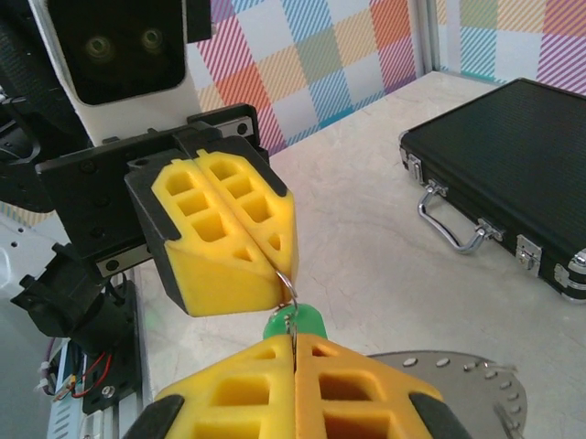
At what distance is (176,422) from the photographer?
0.189 ft

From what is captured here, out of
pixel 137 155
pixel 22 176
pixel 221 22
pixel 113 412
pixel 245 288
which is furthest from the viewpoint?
pixel 221 22

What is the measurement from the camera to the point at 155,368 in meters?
0.430

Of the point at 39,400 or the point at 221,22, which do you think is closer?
the point at 39,400

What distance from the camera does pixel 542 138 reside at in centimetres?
40.6

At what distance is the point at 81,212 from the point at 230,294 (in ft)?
0.244

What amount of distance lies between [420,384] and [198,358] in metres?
0.397

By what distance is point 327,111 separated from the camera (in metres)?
0.797

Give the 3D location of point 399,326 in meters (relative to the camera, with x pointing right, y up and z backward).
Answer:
(0.113, -0.109, -0.366)

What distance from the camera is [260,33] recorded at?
0.663 m

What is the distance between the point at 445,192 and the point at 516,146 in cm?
9.1

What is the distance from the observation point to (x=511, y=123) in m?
0.446

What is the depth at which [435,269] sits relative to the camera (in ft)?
1.322

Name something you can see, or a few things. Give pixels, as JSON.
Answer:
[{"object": "green tag", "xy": [295, 322]}]

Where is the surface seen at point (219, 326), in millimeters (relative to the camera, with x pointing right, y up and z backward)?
(-86, -131, -444)

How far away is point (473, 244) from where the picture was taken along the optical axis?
389mm

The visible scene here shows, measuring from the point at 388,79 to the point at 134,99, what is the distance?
2.557 ft

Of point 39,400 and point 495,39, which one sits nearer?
point 39,400
